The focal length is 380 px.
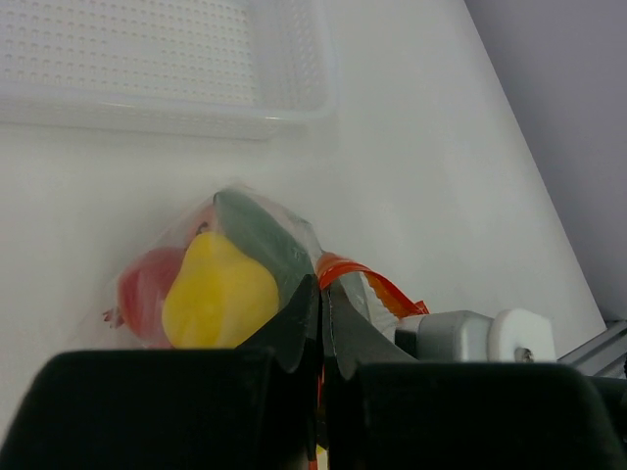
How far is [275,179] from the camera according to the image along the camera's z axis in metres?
0.424

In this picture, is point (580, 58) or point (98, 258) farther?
point (580, 58)

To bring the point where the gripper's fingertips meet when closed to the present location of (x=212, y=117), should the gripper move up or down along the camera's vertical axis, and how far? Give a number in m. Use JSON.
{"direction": "up", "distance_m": 0.114}

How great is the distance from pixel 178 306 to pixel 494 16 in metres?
0.745

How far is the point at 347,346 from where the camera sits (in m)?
0.079

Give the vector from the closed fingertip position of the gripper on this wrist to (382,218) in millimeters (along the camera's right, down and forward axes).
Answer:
(78, -40, 321)

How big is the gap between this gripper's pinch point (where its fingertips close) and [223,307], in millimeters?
119

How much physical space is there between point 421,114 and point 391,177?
131 mm

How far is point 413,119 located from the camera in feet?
1.783

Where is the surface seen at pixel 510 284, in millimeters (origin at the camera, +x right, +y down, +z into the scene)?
(269, 68, 532)

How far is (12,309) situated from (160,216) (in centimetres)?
13.4

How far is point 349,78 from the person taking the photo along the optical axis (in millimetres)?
513

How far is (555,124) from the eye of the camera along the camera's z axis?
2.088 feet

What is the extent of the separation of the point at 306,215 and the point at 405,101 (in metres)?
0.250

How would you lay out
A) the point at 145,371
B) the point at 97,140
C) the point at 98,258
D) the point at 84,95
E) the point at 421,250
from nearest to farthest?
1. the point at 145,371
2. the point at 84,95
3. the point at 98,258
4. the point at 97,140
5. the point at 421,250

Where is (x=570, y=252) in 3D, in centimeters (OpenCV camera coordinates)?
(40.6, 2.7, 61.0)

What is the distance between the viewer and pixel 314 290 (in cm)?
12.3

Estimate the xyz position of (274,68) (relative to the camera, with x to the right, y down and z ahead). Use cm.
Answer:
(-4.9, -18.9, 43.0)

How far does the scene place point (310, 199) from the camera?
0.435m

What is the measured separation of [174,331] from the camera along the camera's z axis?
25.5 cm

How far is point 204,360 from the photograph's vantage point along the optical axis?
0.112 feet

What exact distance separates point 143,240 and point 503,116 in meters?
0.588

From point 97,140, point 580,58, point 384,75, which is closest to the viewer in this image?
point 97,140

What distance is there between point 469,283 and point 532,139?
12.89 inches

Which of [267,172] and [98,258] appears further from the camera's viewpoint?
[267,172]

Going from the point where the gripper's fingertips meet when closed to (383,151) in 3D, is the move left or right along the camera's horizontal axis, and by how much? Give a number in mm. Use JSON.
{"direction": "right", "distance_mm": 84}

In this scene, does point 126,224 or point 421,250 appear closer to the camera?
point 126,224
